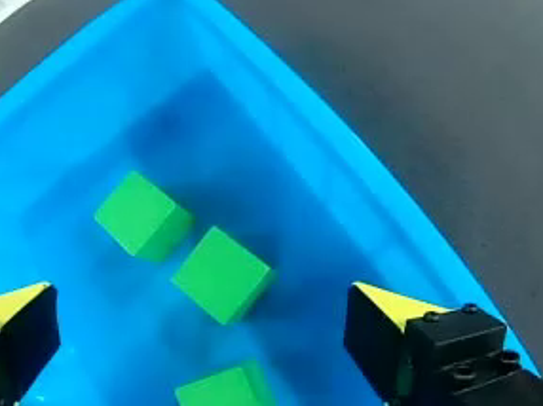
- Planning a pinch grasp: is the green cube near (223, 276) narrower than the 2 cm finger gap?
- no
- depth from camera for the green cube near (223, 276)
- roughly 15.3 cm
